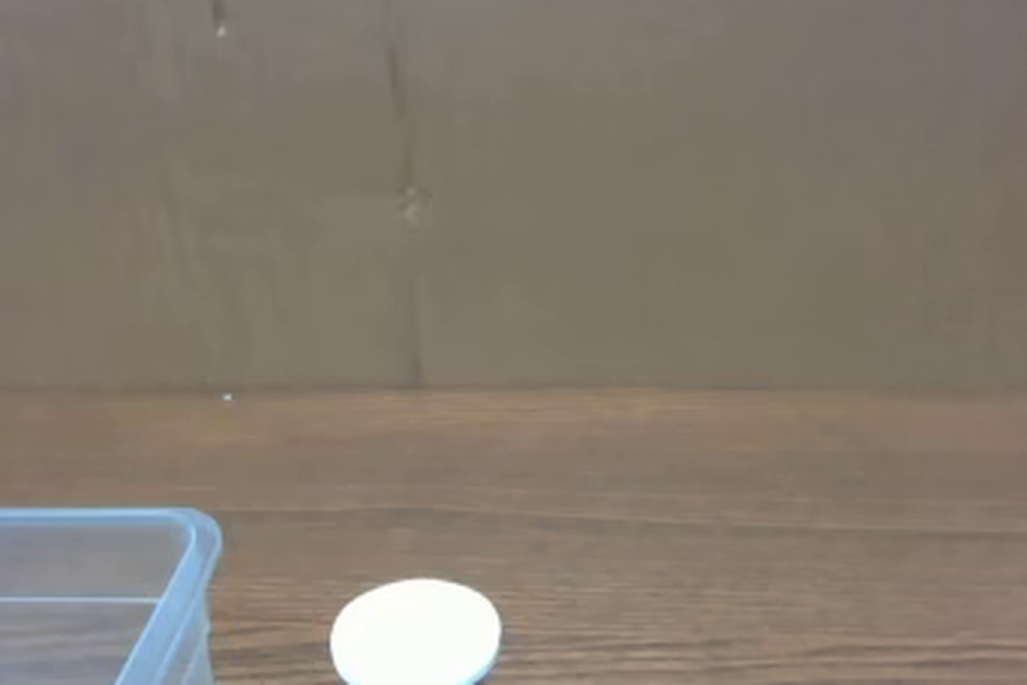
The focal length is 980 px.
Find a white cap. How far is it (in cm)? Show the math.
Position in the image: (415, 632)
Edges: (331, 641), (496, 641)
Size in the image = 496 − 331 = 165 px
True size ≈ 3.3 cm
Depth = focal length × true size ÷ size in the image = 980 × 3.3 ÷ 165 = 19.6 cm
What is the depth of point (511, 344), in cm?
62.3
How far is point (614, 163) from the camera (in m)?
0.57
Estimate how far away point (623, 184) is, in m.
0.57
